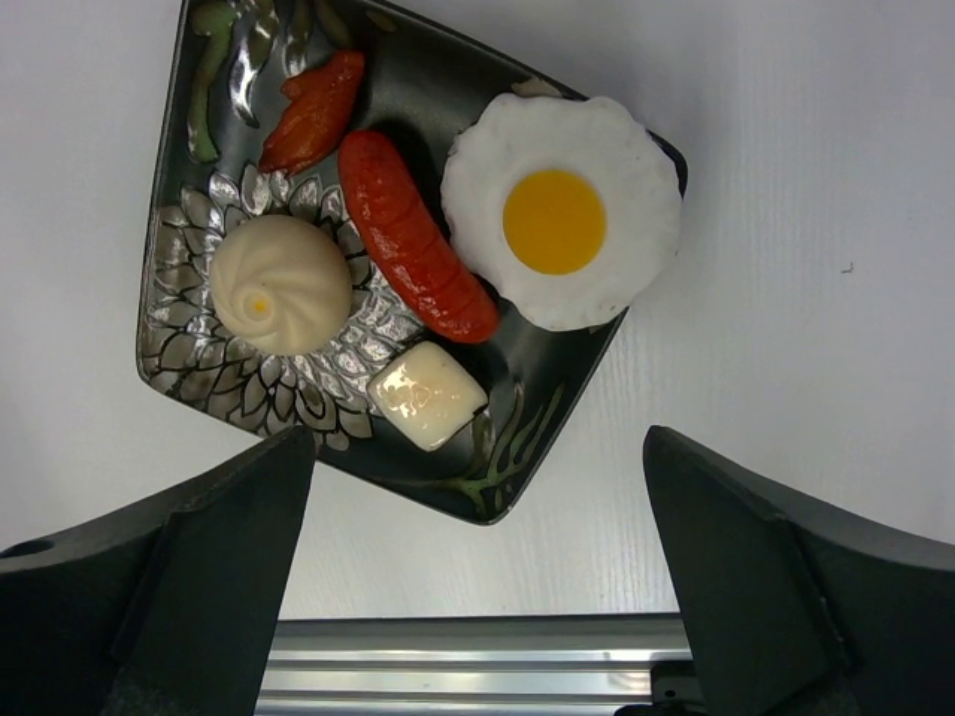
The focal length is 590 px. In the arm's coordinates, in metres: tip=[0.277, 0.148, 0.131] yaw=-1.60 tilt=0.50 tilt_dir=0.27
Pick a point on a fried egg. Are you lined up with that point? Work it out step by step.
Fried egg: at (561, 193)
Spot straight below the gripper: (518, 316)
Error right in the picture ≈ 0.016 m
Error up in the picture ≈ 0.050 m
Picture right, in the arm's axes = (cos(yaw), sin(yaw)) = (cos(-1.60), sin(-1.60)) = (-0.029, -1.000)
Picture up, in the arm's axes = (-sin(yaw), cos(yaw)) = (1.000, -0.029)
Move = error right × picture right + error up × picture up = 0.016 × (-0.029, -1.000) + 0.050 × (1.000, -0.029) = (0.050, -0.017) m
New position = tip + move = (0.277, 0.148) + (0.050, -0.017) = (0.327, 0.131) m
Length of the move = √(0.050² + (-0.017)²) = 0.053 m
Lined up (within 0.02 m)? 0.053 ≥ 0.02, so no
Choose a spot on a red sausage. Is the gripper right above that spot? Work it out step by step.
Red sausage: at (399, 231)
Spot straight below the gripper: (518, 316)
Error right in the picture ≈ -0.043 m
Error up in the picture ≈ 0.037 m
Picture right, in the arm's axes = (cos(yaw), sin(yaw)) = (cos(-1.60), sin(-1.60)) = (-0.029, -1.000)
Picture up, in the arm's axes = (-sin(yaw), cos(yaw)) = (1.000, -0.029)
Move = error right × picture right + error up × picture up = -0.043 × (-0.029, -1.000) + 0.037 × (1.000, -0.029) = (0.038, 0.042) m
New position = tip + move = (0.277, 0.148) + (0.038, 0.042) = (0.315, 0.190) m
Length of the move = √(0.038² + 0.042²) = 0.057 m
Lined up (within 0.02 m)? 0.057 ≥ 0.02, so no
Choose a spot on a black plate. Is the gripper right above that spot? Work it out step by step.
Black plate: at (433, 81)
Spot straight below the gripper: (518, 316)
Error right in the picture ≈ -0.033 m
Error up in the picture ≈ 0.089 m
Picture right, in the arm's axes = (cos(yaw), sin(yaw)) = (cos(-1.60), sin(-1.60)) = (-0.029, -1.000)
Picture up, in the arm's axes = (-sin(yaw), cos(yaw)) = (1.000, -0.029)
Move = error right × picture right + error up × picture up = -0.033 × (-0.029, -1.000) + 0.089 × (1.000, -0.029) = (0.090, 0.030) m
New position = tip + move = (0.277, 0.148) + (0.090, 0.030) = (0.367, 0.178) m
Length of the move = √(0.090² + 0.030²) = 0.095 m
Lined up (within 0.02 m)? 0.095 ≥ 0.02, so no
